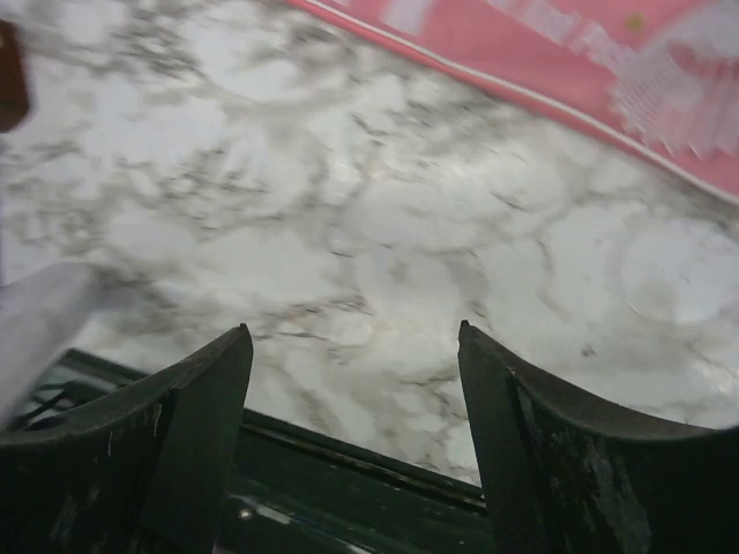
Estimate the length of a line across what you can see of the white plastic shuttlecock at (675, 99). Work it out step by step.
Actual span ≈ 6.6 cm
Edge pixels: (675, 23), (675, 154)
Span in pixels = 154 - 23 = 131 px
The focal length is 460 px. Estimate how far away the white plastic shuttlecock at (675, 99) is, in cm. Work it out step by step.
Depth = focal length * actual span / span in pixels = 460 * 6.6 / 131 = 23.2 cm
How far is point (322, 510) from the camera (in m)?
0.374
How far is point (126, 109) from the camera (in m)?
0.437
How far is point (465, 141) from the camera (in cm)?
28.8
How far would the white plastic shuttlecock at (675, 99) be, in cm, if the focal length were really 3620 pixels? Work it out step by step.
Depth = focal length * actual span / span in pixels = 3620 * 6.6 / 131 = 182.4 cm
